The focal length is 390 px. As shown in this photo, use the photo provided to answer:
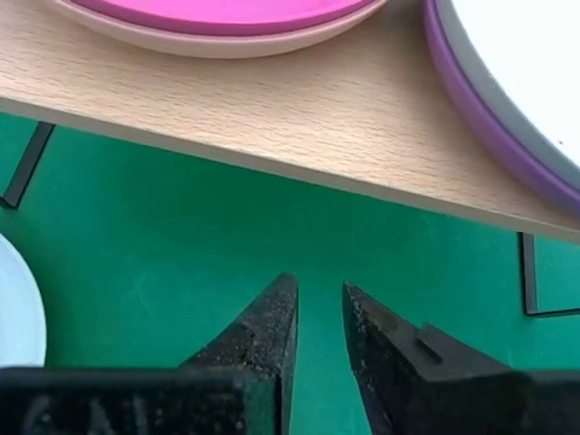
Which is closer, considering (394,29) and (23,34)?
(23,34)

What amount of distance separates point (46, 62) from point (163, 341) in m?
0.17

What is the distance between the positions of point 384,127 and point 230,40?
70mm

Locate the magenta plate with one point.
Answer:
[226, 12]

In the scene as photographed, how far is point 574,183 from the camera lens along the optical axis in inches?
5.21

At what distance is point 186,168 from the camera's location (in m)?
0.29

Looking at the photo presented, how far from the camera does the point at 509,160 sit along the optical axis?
0.15 m

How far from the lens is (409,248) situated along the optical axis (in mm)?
297

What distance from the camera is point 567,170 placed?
0.13m

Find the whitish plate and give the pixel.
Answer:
(564,73)

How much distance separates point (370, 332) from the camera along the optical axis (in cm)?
8.1

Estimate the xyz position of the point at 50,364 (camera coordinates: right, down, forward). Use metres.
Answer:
(-0.146, 0.090, 0.231)

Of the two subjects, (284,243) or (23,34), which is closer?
(23,34)

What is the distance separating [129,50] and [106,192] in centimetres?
14.8

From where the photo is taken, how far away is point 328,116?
0.518 ft

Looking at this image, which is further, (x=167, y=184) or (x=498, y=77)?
(x=167, y=184)

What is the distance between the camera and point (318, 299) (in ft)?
0.89

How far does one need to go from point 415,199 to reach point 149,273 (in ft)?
0.60

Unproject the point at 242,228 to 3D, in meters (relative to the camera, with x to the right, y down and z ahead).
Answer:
(-0.034, 0.008, 0.281)
